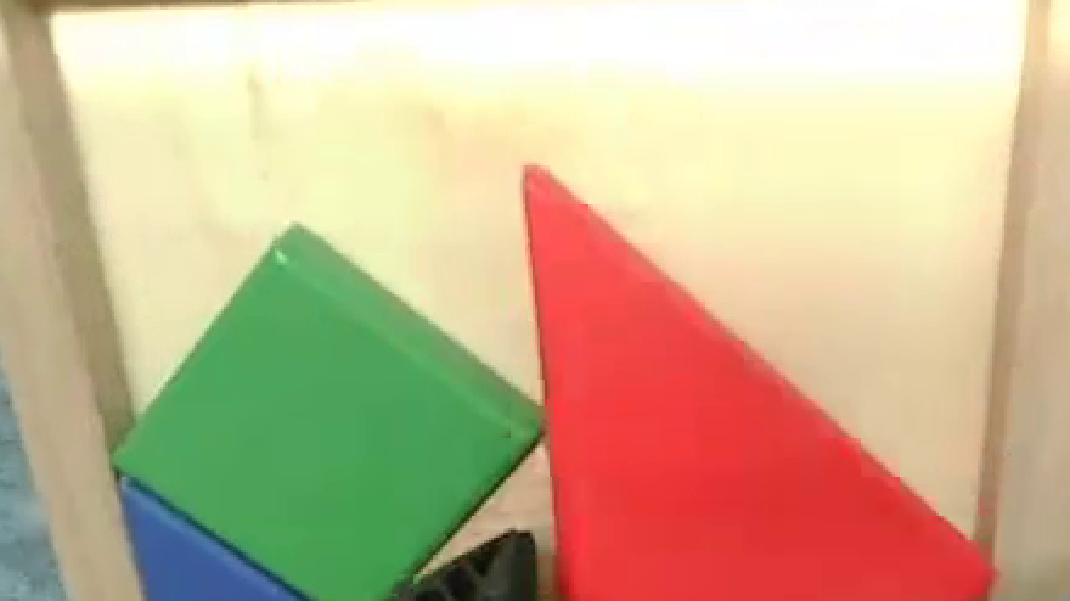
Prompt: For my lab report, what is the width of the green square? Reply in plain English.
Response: Width-wise, the green square comes in at 34 mm.

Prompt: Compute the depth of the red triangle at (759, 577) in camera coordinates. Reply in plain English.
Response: The camera sees the red triangle at (759, 577) at a depth of 118 mm.

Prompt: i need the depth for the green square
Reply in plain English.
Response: From where the picture was taken, the green square is about 121 mm away.

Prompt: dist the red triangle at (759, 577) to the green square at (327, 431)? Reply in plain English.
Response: Measured point to point, the red triangle at (759, 577) and the green square at (327, 431) are 50 mm apart.

